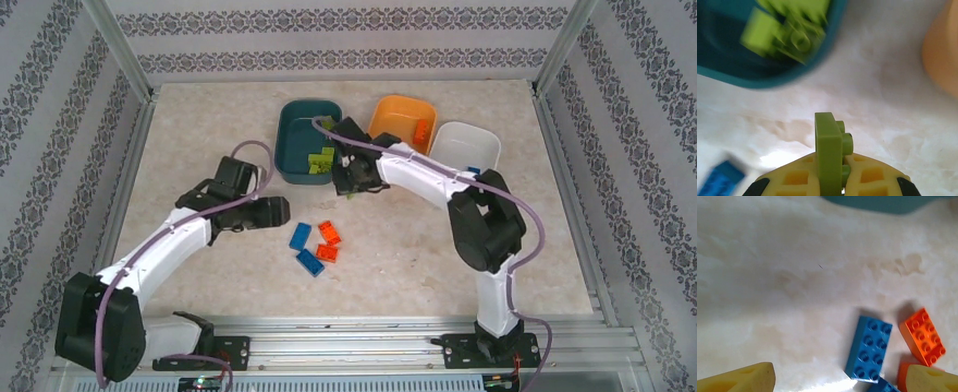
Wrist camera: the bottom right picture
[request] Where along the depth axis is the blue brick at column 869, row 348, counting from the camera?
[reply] 7.1 inches
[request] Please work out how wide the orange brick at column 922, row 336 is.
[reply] 1.4 inches
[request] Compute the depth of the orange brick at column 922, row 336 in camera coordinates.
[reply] 7.8 inches
